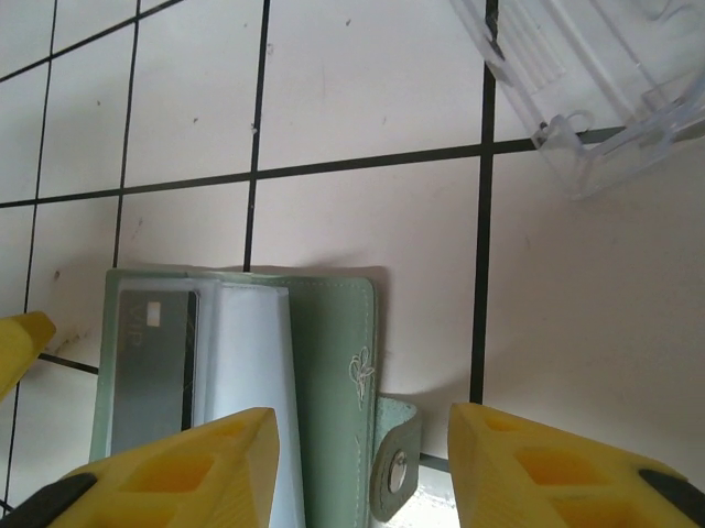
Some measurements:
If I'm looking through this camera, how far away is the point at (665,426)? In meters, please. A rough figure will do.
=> Around 0.11 meters
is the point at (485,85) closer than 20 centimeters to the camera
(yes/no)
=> Yes
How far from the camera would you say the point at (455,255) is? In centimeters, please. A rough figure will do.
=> Around 14 centimeters
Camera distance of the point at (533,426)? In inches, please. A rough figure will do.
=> Around 3 inches
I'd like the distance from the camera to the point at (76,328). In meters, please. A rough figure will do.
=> Around 0.25 meters
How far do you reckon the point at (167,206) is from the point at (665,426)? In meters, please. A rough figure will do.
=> Around 0.22 meters
